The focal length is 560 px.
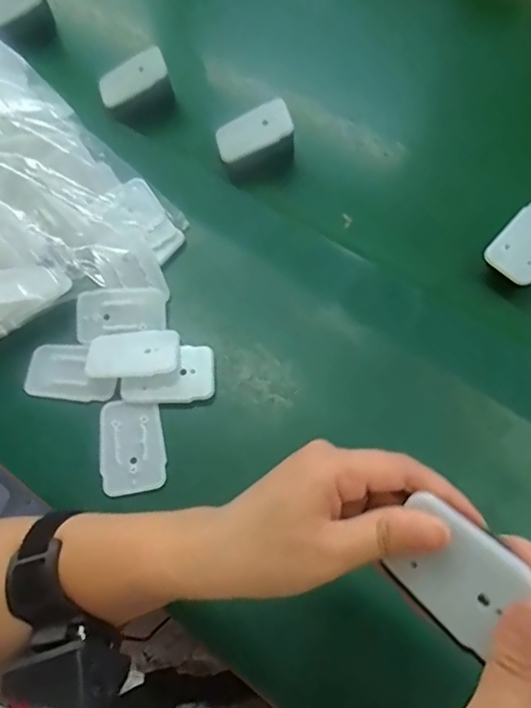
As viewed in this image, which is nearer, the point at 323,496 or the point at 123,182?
the point at 323,496

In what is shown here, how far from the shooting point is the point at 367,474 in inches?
9.85

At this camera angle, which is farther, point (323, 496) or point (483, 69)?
point (483, 69)

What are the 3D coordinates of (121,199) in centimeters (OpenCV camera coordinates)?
(-11.7, -12.6, 45.8)

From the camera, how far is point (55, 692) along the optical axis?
31.6 centimetres

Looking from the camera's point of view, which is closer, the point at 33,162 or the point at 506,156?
the point at 33,162

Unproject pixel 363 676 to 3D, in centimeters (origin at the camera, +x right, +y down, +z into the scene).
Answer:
(6.0, 19.8, 34.5)

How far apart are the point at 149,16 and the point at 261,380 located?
26.68 inches

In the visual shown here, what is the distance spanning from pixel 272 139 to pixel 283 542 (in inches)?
14.18

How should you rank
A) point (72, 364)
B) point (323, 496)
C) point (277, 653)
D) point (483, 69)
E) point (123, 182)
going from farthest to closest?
point (483, 69), point (123, 182), point (72, 364), point (277, 653), point (323, 496)

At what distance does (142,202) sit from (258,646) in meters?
0.344

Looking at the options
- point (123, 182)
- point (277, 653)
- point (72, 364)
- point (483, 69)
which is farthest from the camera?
point (483, 69)

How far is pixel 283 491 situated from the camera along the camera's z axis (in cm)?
25.0

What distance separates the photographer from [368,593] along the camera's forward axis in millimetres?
359

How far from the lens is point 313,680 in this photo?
13.61 inches

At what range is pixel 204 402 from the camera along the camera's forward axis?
41.8cm

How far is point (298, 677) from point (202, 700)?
0.098 metres

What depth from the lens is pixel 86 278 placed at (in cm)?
44.0

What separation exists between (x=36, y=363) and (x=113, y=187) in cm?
15.4

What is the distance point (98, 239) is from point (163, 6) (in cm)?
54.4

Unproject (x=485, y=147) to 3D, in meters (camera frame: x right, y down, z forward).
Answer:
(0.308, -0.288, 0.787)

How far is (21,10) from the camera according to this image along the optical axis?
22.17 inches

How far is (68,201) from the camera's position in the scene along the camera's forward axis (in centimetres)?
44.5
